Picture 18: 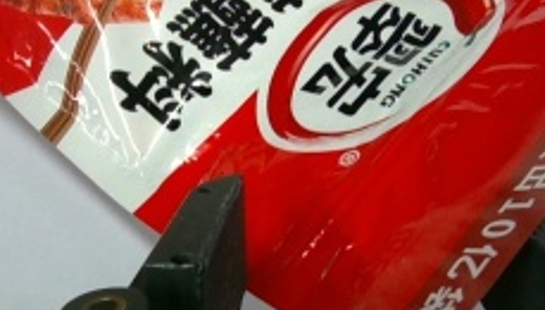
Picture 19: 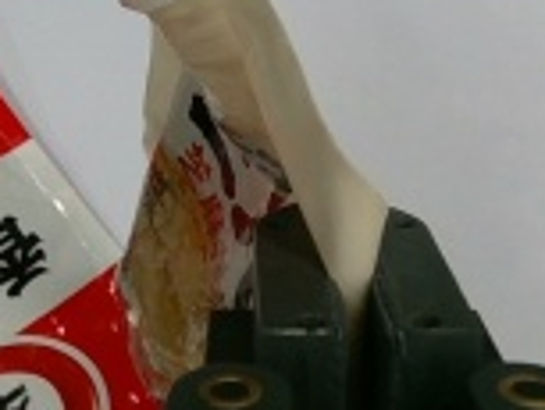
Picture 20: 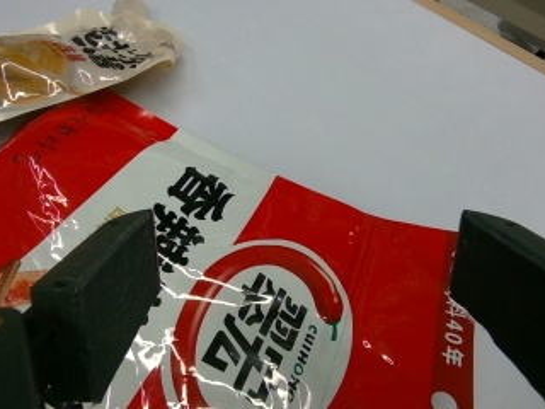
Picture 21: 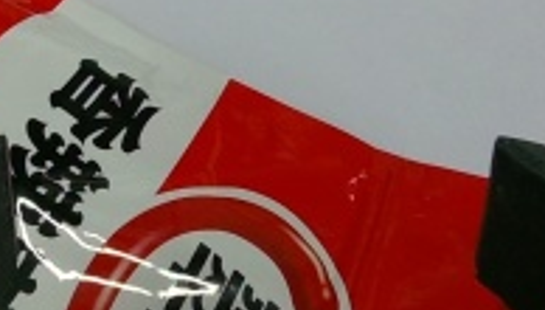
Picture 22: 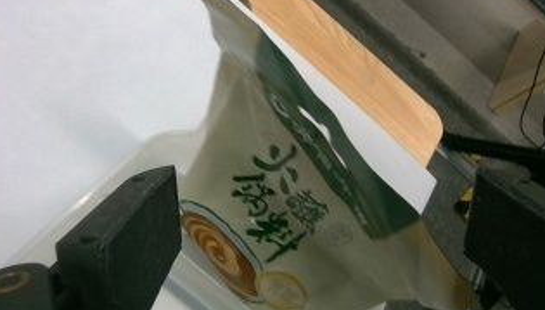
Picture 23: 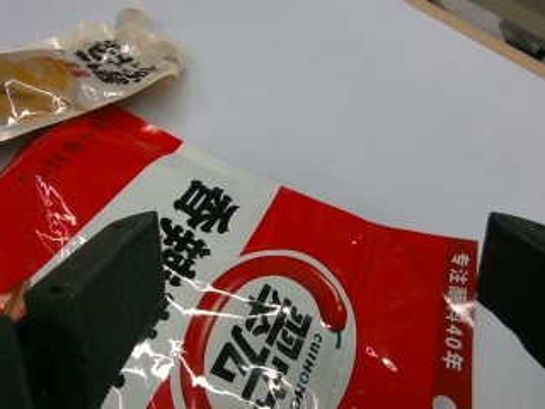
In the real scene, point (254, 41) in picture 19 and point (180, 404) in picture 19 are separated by 4.1 cm, point to point.
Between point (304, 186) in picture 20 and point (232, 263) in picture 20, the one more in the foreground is point (232, 263) in picture 20.
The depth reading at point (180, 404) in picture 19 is 6.9 cm.
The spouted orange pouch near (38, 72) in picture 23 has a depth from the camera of 18.4 cm.
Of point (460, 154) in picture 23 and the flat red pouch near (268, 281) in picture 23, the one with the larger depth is point (460, 154) in picture 23.
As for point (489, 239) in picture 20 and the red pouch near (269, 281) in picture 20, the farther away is the red pouch near (269, 281) in picture 20.
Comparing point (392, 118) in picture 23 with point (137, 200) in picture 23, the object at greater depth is point (392, 118) in picture 23.
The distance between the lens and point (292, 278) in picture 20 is 15.5 cm.
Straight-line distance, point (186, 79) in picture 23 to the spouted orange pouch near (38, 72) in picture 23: 8.3 cm.
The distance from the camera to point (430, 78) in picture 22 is 131.5 cm.
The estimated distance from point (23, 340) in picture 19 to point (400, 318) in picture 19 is 22.9 cm.
